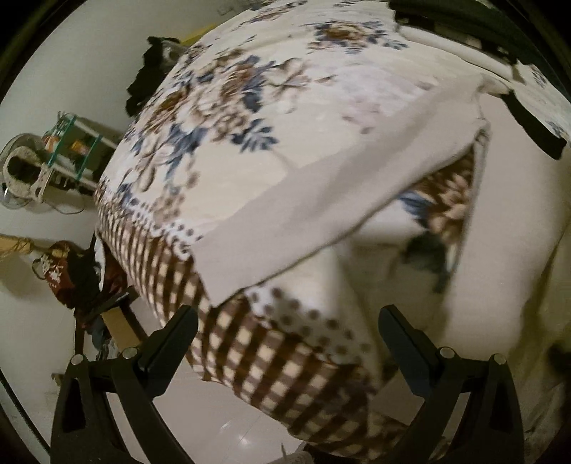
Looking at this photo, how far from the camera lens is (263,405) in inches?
7.45

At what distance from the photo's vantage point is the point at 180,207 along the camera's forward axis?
0.266 m

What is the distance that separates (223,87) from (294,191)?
27.8cm

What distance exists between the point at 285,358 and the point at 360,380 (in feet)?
0.242

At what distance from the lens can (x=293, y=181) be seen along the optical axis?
0.703 ft

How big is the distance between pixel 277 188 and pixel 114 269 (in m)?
1.139

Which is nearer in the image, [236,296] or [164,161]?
[236,296]

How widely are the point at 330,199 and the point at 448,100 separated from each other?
23.4 centimetres

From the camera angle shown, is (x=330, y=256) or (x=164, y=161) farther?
(x=164, y=161)

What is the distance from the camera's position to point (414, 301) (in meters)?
0.162

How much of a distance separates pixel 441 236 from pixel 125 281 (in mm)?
1284

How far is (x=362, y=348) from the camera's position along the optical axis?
16.5 centimetres

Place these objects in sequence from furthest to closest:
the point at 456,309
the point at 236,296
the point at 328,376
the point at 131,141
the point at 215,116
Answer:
the point at 131,141, the point at 215,116, the point at 236,296, the point at 328,376, the point at 456,309

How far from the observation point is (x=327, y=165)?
0.206 metres

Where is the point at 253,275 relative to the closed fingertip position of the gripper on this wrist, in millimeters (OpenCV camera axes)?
(-29, 0, 70)

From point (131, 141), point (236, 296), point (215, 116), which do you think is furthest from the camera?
point (131, 141)

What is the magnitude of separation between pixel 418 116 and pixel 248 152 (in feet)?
0.697

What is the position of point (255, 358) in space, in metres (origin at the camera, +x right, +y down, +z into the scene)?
(-0.030, 0.120, 0.195)

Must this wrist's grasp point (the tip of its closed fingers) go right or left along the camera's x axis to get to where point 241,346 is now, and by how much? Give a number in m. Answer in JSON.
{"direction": "left", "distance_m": 0.045}

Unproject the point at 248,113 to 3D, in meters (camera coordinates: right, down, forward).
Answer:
(-0.052, -0.176, 0.270)

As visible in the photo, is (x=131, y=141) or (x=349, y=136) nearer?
(x=349, y=136)

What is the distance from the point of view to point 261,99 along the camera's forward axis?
10.66 inches

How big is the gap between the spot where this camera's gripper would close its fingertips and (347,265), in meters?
0.078

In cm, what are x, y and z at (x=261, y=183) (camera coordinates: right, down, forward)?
(-2.5, -5.9, 23.1)

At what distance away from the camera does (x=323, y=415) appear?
164 mm

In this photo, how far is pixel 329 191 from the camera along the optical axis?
7.85 inches

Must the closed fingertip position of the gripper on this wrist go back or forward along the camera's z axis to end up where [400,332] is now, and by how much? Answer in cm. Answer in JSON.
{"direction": "back", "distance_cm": 4.9}
